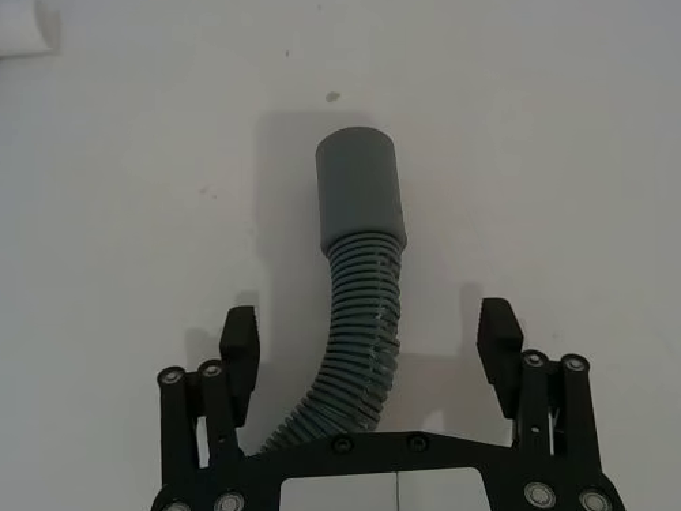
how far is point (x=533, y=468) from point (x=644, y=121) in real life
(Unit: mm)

About 147 millimetres

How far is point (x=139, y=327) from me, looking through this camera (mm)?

About 173 millimetres

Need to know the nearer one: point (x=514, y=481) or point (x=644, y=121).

Point (x=514, y=481)

